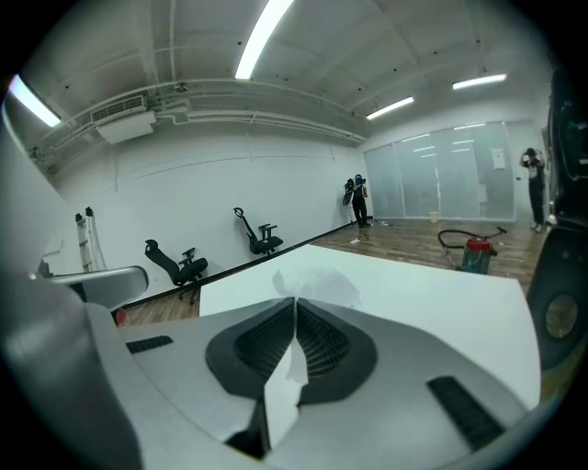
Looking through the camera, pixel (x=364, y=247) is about 230cm away.
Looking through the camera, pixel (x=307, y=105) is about 264cm away.
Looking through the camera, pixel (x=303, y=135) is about 300cm away.
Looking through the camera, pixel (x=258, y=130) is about 247cm away.
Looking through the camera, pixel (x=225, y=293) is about 44cm away.
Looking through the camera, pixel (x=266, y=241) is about 241cm away.
